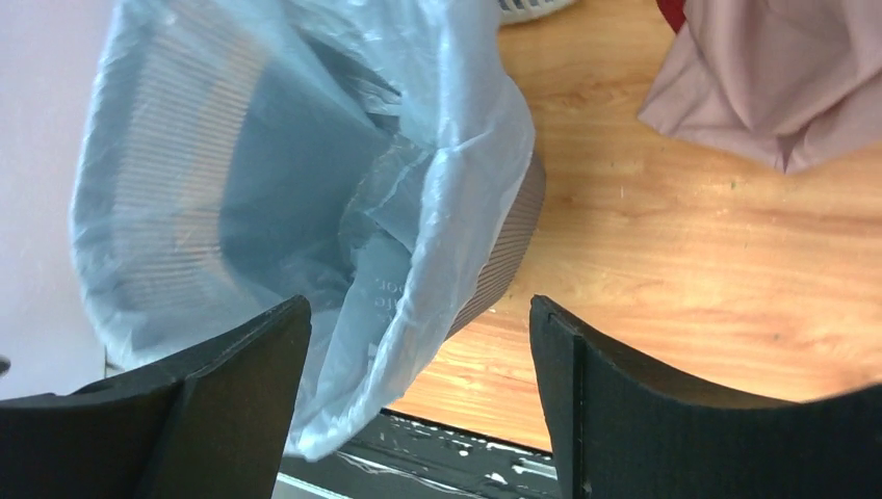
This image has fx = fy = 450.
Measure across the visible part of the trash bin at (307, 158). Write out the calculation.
True span ≈ 35.8 cm
Edges: (72, 229), (532, 229)
Span in pixels = 532 - 72 = 460 px
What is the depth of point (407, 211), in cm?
43.5
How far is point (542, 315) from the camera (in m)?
0.133
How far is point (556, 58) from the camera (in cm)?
45.4
